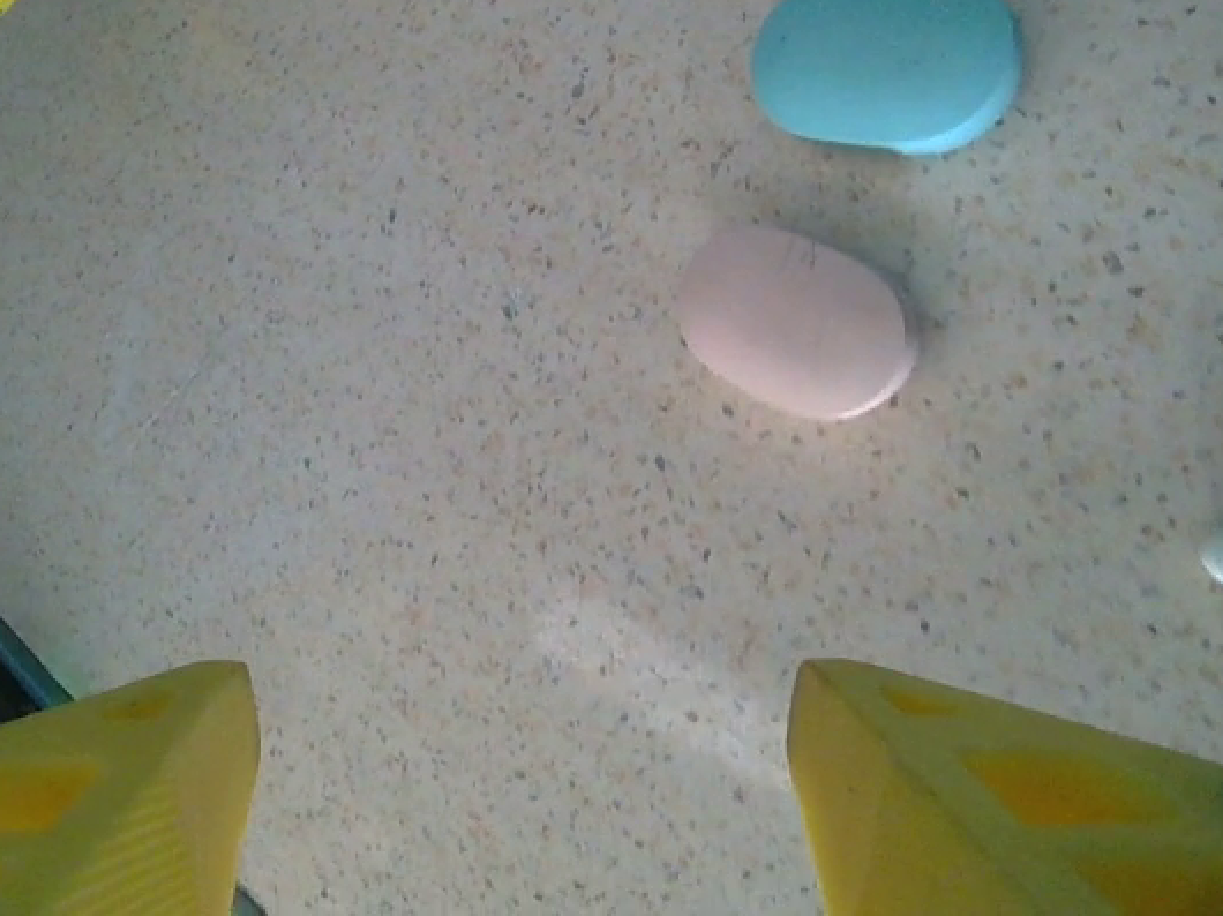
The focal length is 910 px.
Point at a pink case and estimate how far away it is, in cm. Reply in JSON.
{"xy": [794, 321], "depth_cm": 21.7}
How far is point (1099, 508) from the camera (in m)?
0.203
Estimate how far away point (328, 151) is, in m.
0.351
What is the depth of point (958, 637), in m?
0.220
